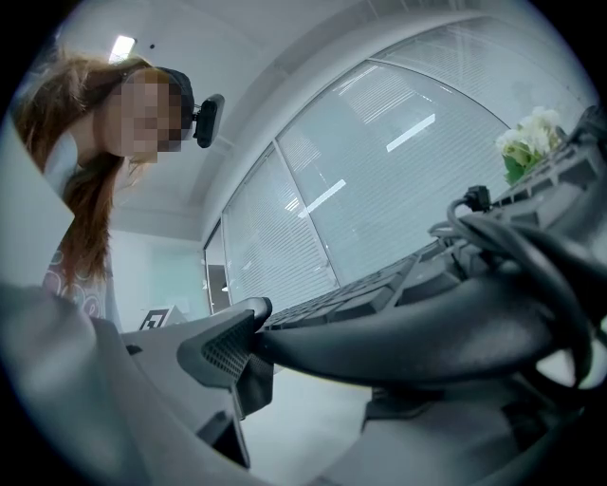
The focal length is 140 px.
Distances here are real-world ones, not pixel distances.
Going straight from the spot at pixel (366, 242) to the spot at pixel (374, 175) covers 25.1 cm.
In terms of distance to the camera, between the spot at pixel (380, 238) and the spot at pixel (244, 170) the larger belongs to the spot at pixel (244, 170).
Between the spot at pixel (366, 242) and the spot at pixel (284, 253), the greater distance from the camera belongs to the spot at pixel (284, 253).
Seen from the camera, the spot at pixel (271, 192) lies at a depth of 79.0 cm.
The camera sees the spot at pixel (277, 166) at a depth of 74.0 cm.
From the lens, the spot at pixel (374, 175) is about 46.1 cm away.
The spot at pixel (277, 166) and the spot at pixel (380, 238) are 64.4 cm apart.
